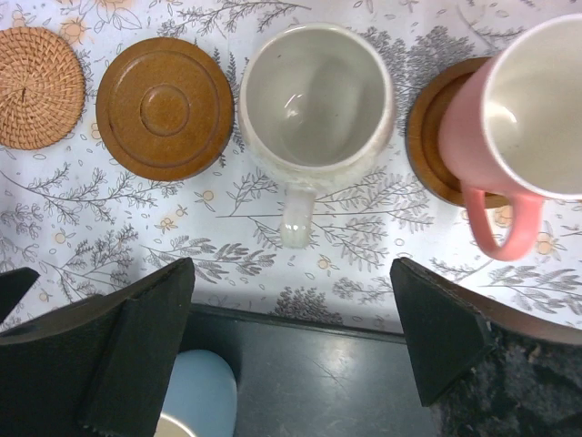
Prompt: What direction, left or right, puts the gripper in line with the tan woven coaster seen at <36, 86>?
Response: left

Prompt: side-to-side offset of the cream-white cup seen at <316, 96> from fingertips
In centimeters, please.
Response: right: 1.6 cm

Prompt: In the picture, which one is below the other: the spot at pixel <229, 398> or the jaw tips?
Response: the spot at pixel <229, 398>

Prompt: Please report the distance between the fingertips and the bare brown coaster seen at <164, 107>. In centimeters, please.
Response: approximately 19.7 cm

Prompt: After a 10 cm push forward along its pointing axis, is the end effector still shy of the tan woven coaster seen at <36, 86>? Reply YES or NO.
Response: YES

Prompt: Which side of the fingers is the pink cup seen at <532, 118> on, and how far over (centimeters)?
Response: right: 16.0 cm

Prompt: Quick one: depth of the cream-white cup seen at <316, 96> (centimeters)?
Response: approximately 25.6 cm

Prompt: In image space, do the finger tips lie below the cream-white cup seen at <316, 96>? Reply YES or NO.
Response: YES

